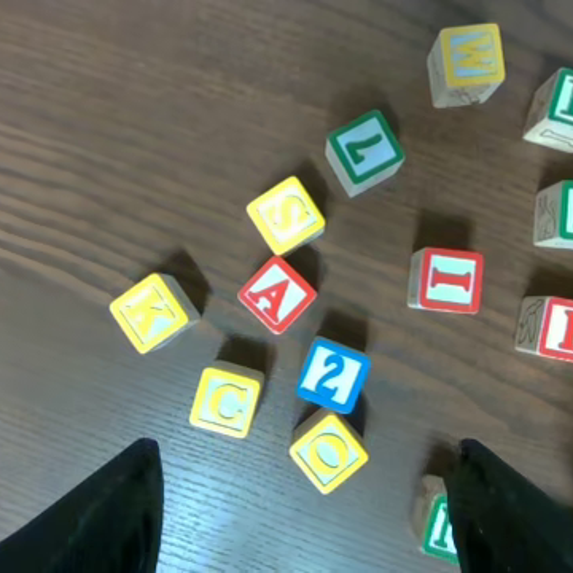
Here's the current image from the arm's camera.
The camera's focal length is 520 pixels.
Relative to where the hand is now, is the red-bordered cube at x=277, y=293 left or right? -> left
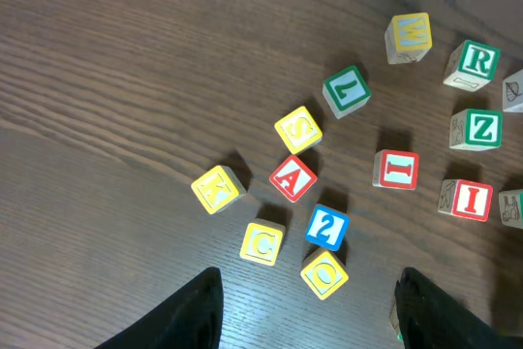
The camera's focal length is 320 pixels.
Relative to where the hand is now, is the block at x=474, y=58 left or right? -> right
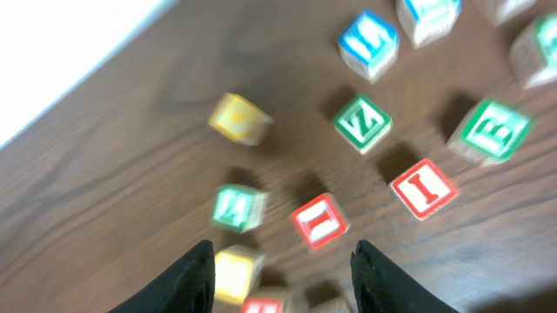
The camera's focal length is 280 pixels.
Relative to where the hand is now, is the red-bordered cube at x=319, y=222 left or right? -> right
